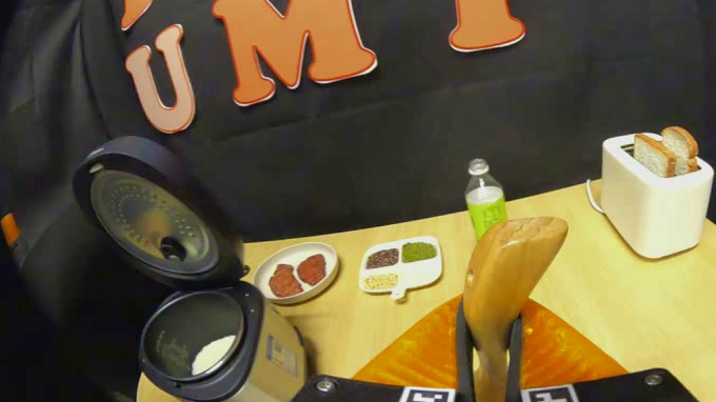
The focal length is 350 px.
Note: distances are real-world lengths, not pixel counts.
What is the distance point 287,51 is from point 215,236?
1.648 feet

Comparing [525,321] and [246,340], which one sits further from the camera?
[246,340]

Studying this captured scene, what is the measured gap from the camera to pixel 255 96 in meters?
0.746

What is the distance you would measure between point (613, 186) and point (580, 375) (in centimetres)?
53.7

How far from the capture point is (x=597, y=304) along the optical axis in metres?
0.367

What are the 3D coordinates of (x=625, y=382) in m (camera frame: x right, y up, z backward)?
(0.059, -0.059, -0.054)

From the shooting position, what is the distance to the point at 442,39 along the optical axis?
0.597 meters

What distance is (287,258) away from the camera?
2.582 ft

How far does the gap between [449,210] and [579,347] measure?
748 mm

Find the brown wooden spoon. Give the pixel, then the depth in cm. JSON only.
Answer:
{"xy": [508, 276], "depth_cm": 9.9}

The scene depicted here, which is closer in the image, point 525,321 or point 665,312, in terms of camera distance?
point 525,321

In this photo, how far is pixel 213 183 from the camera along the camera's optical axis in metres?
0.931

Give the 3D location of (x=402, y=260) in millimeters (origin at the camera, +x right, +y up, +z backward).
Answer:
(82, -132, -650)

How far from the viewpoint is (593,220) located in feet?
1.732

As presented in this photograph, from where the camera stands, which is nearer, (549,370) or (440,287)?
(549,370)

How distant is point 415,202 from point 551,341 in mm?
733

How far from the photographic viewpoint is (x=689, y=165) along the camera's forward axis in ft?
0.944

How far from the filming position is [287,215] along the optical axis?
922mm
